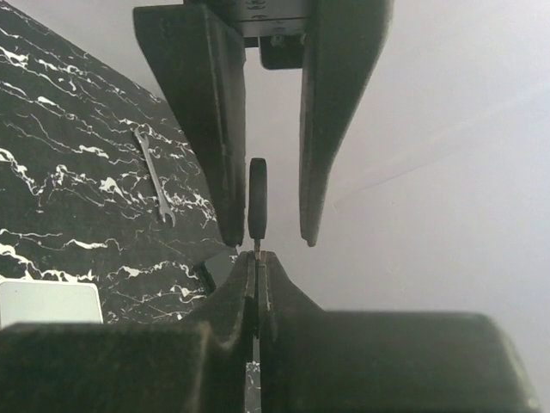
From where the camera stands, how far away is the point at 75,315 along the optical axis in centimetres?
33.2

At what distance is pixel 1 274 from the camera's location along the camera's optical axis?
31.1 cm

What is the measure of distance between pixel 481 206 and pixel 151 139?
23.92 inches

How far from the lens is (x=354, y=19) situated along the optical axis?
10.5 centimetres

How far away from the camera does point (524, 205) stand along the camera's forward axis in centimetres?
65.3

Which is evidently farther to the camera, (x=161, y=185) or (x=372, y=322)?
(x=161, y=185)

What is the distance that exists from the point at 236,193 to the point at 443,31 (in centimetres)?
75.5

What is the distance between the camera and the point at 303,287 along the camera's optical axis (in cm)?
76.3

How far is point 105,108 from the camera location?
0.578 m

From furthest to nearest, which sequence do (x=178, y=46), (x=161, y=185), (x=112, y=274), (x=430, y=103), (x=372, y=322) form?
(x=430, y=103)
(x=161, y=185)
(x=112, y=274)
(x=178, y=46)
(x=372, y=322)

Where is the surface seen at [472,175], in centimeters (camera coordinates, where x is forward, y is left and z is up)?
(68.4, -35.7, 5.7)

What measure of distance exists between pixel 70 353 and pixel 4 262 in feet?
1.189

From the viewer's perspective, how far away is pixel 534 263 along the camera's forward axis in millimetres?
641

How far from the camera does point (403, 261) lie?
70.9 centimetres

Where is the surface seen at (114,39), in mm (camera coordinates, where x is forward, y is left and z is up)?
(661, 290, 302)

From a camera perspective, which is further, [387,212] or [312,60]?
[387,212]

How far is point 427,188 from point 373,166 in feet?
0.357
